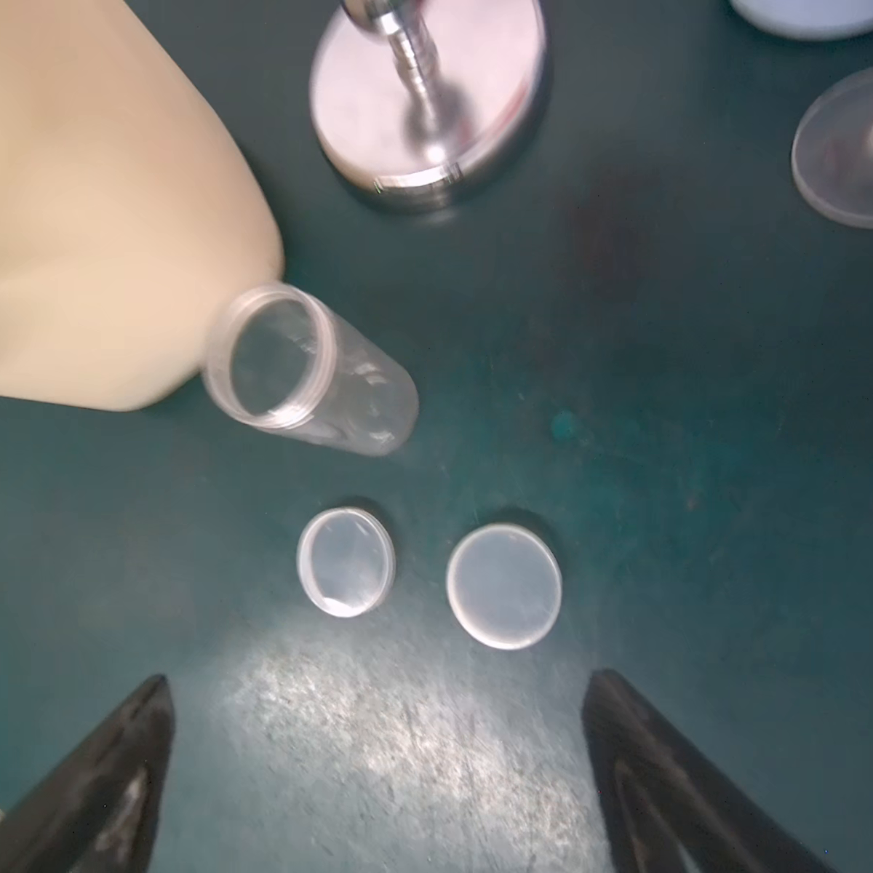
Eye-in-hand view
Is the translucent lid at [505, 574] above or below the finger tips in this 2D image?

In the 2D image, the translucent lid at [505, 574] is above the finger tips.

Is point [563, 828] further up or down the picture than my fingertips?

Point [563, 828] is further down in the picture.

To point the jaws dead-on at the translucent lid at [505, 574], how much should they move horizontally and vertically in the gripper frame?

You'd move 6.5 cm to the right and 8.7 cm down.

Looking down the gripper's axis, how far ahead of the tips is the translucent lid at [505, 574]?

Around 12.9 cm to go.

